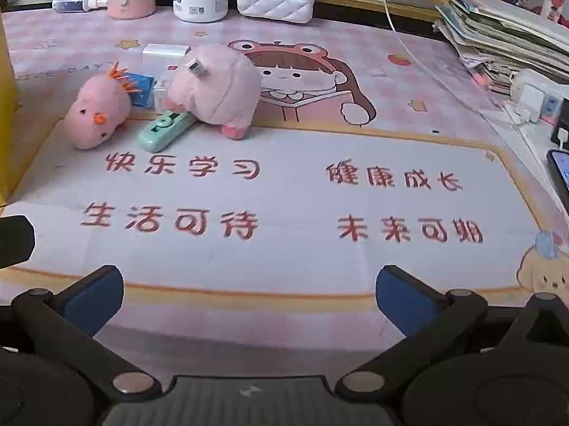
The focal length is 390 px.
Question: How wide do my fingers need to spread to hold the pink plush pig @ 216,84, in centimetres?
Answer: about 7.6cm

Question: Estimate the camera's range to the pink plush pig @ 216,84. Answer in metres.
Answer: about 0.321m

